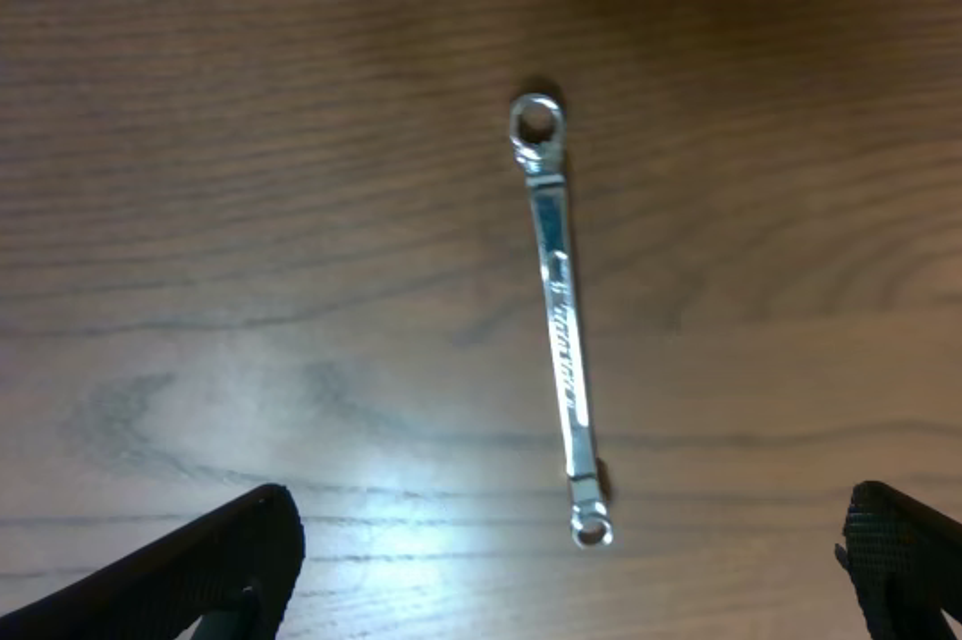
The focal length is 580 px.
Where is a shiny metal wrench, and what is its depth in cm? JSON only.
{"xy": [537, 152], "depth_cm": 19.0}
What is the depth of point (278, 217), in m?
0.191
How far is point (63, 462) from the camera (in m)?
0.202
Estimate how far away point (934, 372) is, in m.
0.237
